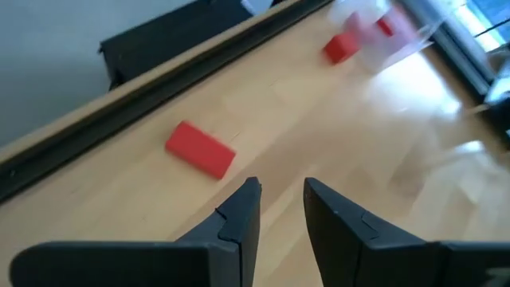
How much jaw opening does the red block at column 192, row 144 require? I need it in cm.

approx. 3.1 centimeters

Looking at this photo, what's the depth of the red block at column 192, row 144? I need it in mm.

approx. 239 millimeters

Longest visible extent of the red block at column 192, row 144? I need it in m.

approx. 0.060 meters

